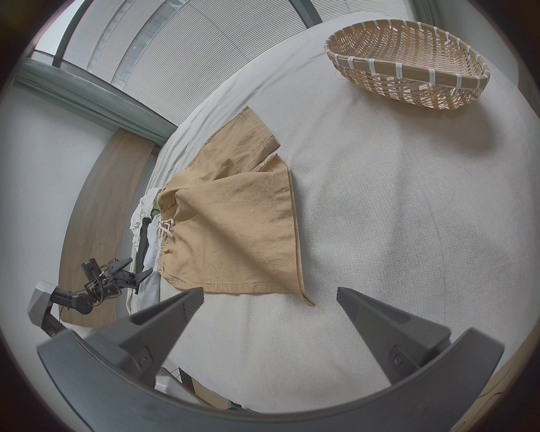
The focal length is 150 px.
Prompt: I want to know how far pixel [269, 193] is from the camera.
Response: 18 cm

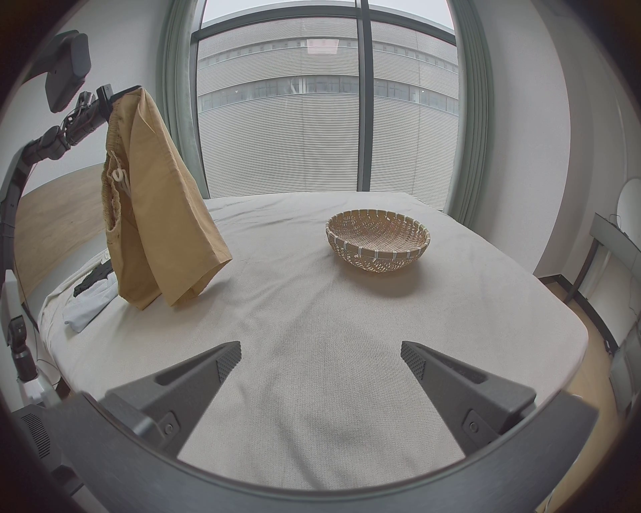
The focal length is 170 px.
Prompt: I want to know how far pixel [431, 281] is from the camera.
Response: 36 cm

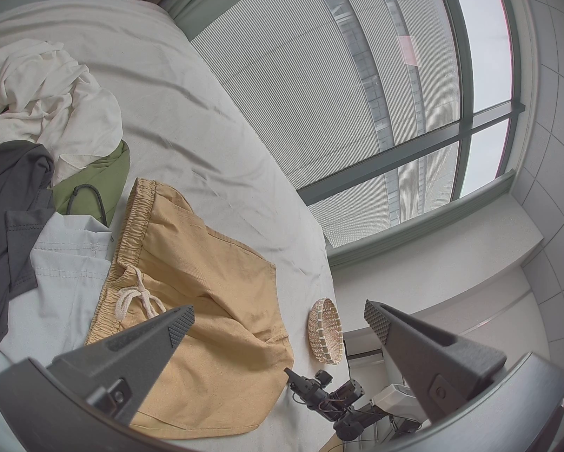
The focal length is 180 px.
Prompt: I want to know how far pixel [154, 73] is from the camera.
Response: 33 cm

